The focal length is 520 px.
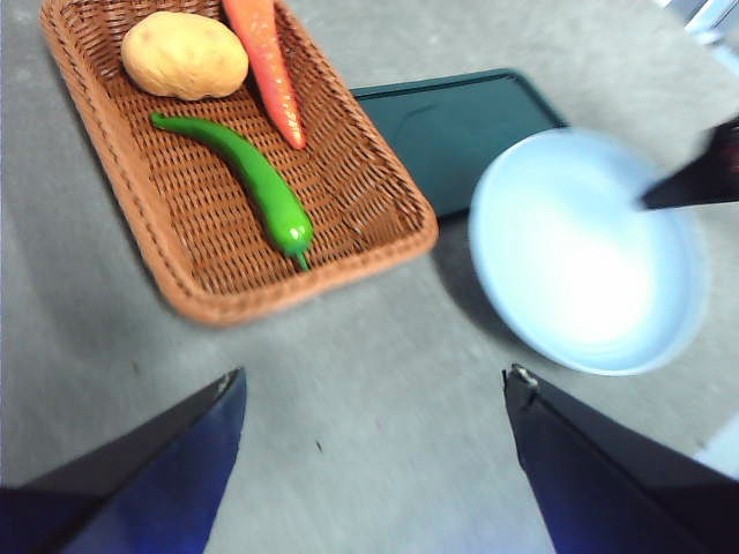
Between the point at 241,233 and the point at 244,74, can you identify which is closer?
the point at 241,233

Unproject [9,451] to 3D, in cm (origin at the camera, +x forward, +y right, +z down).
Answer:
(27.5, -19.3, 9.2)

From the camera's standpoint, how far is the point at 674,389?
0.456m

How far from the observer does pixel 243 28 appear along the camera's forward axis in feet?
1.389

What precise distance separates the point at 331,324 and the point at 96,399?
0.502 ft

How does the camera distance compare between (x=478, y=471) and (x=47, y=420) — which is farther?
(x=478, y=471)

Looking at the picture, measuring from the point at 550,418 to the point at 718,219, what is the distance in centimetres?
63.9

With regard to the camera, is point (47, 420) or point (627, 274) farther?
point (627, 274)

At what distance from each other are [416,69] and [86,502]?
578 mm

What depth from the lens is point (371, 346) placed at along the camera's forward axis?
1.245 ft

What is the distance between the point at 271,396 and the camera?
13.25 inches

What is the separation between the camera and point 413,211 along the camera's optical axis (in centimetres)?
38.5

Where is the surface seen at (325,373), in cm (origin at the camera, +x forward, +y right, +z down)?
(35.7, -3.6, 6.5)

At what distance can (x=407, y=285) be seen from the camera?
1.376 feet

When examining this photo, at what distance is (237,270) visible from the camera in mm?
364

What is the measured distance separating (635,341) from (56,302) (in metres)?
0.426

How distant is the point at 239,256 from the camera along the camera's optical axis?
0.370 meters

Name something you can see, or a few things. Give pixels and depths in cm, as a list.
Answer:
- pepper [249,176]: 37.8 cm
- wicker basket [173,266]: 29.3 cm
- dark flat tray [463,126]: 54.4 cm
